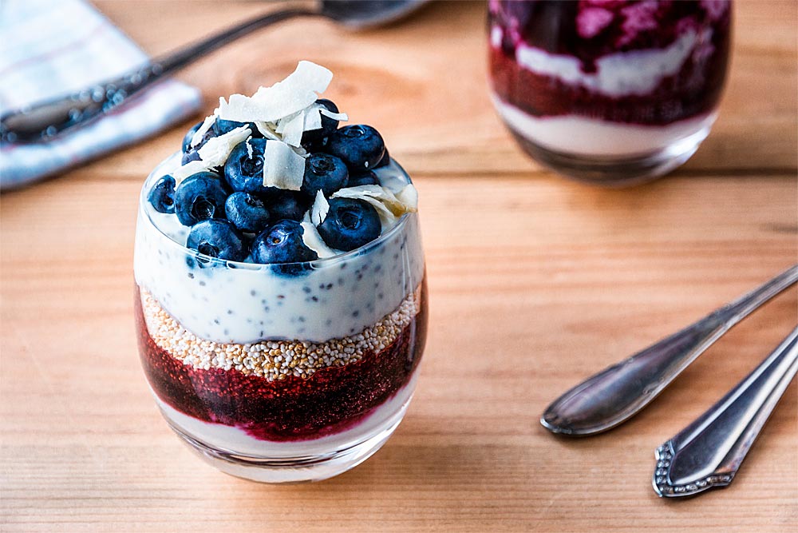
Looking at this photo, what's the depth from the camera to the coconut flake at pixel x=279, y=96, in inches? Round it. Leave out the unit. 14
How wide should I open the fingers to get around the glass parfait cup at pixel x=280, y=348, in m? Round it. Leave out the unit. 0.07
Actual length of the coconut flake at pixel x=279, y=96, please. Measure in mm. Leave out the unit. 31
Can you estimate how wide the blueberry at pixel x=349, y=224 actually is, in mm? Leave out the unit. 16
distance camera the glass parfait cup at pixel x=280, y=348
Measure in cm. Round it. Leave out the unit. 34
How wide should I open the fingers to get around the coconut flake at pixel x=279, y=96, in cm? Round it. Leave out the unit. 1
